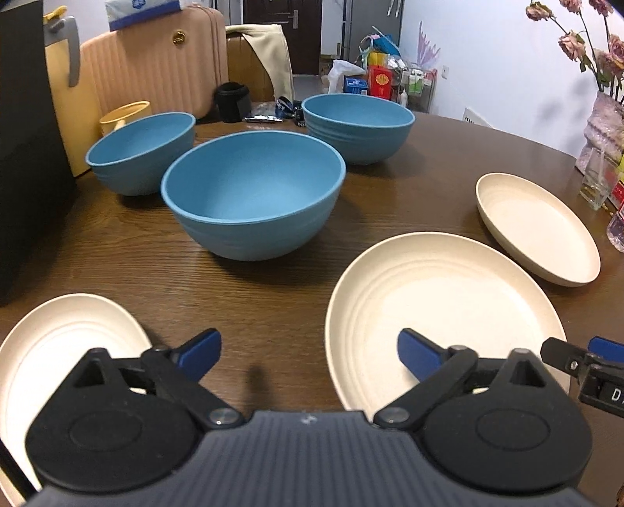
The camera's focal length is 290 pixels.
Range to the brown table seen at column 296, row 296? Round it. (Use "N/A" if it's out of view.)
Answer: roughly 23 cm
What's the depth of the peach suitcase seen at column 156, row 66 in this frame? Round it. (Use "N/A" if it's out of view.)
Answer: roughly 39 cm
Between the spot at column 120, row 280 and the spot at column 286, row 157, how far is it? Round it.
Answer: roughly 21 cm
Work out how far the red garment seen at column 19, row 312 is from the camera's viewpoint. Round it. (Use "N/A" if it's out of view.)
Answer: N/A
